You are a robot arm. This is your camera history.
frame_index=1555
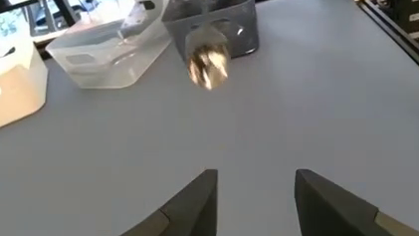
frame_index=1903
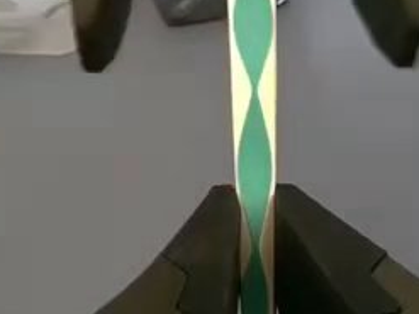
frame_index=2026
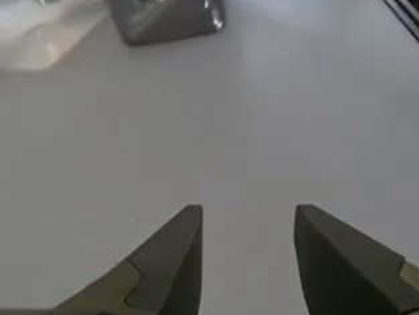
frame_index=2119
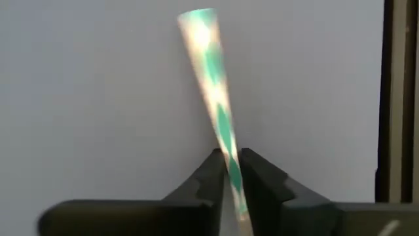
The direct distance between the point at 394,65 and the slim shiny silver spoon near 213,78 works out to 0.08 meters.
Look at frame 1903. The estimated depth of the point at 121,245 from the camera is 0.32 meters.
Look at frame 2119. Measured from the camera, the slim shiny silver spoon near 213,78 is 0.08 meters away.
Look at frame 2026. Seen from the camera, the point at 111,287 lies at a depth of 0.06 meters.
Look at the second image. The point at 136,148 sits 0.39 meters from the camera.
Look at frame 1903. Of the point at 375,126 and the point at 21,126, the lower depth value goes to the point at 375,126.
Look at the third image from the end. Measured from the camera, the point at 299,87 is 0.40 meters away.
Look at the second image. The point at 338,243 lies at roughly 0.08 meters from the camera.
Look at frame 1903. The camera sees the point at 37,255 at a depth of 0.33 meters.
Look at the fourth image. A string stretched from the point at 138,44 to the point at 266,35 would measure 0.06 meters.
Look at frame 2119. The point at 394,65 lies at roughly 0.09 meters from the camera.
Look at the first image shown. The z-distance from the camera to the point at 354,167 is 0.29 meters.
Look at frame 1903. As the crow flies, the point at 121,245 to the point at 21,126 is 0.18 meters.
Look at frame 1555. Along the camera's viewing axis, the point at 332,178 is 0.29 meters out.
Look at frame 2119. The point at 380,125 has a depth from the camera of 0.10 meters.
